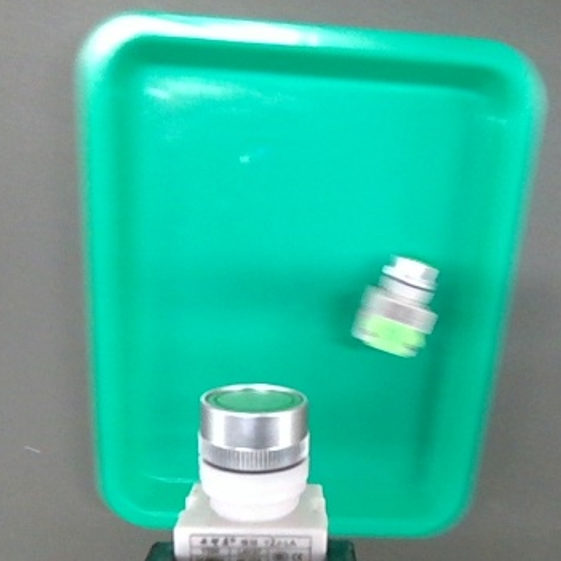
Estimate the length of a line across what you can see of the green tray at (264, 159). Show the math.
True size ≈ 26.3 cm
Opposite edges: (89, 268), (510, 284)
Size in pixels = √((510 − 89)² + (284 − 268)²) = 421 px
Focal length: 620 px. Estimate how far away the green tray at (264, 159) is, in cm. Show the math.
Distance = focal length × true size ÷ size in pixels = 620 × 26.3 ÷ 421 = 38.7 cm
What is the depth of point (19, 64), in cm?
36.4
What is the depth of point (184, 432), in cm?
45.1
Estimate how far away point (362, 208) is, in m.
0.40
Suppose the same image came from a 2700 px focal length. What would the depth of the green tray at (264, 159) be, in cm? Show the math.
Distance = focal length × true size ÷ size in pixels = 2700 × 26.3 ÷ 421 = 168.7 cm
